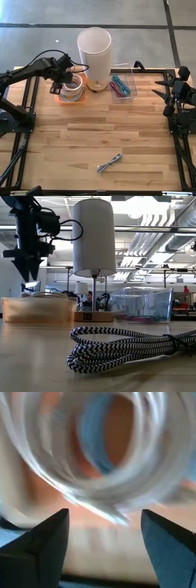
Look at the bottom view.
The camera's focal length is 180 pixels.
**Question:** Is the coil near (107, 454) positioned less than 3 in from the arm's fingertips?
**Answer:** no

